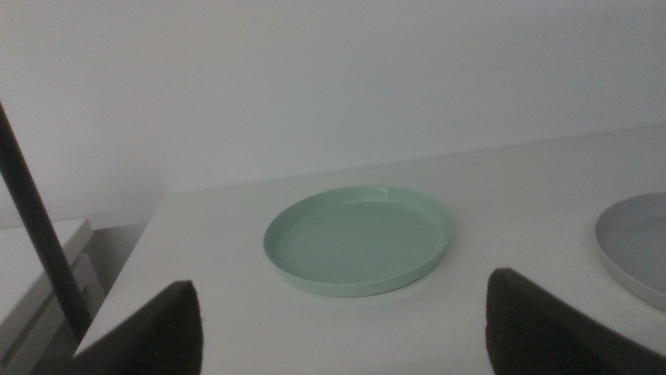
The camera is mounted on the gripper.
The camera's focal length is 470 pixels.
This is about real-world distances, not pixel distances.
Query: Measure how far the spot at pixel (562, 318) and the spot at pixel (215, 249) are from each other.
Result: My estimate is 0.439 m.
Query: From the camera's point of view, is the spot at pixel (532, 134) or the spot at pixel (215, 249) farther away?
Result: The spot at pixel (532, 134) is further away.
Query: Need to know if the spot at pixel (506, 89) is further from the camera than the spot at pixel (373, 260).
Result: Yes.
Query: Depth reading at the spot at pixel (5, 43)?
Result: I'd estimate 0.540 m.
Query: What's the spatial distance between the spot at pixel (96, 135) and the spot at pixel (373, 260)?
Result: roughly 0.399 m
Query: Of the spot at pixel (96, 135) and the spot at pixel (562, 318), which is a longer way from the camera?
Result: The spot at pixel (96, 135), it's more distant.
